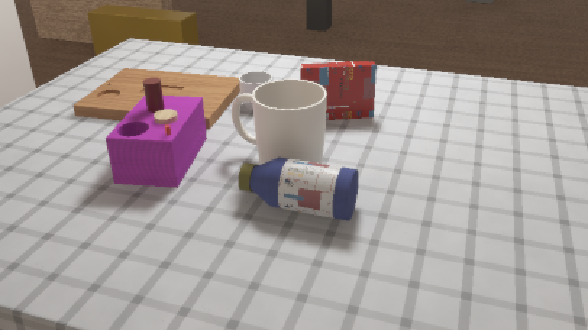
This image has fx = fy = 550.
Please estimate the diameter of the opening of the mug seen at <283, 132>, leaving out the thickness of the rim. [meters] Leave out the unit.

0.080

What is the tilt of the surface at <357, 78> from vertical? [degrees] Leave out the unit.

0

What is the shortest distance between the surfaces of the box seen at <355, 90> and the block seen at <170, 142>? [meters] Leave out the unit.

0.134

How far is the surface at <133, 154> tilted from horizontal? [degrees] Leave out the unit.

90

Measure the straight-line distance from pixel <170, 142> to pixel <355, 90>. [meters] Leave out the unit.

0.275

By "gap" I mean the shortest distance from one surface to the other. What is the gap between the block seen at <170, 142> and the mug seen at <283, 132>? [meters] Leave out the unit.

0.045

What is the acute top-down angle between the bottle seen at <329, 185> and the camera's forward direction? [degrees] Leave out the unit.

71

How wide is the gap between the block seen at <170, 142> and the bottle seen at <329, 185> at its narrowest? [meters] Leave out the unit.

0.080

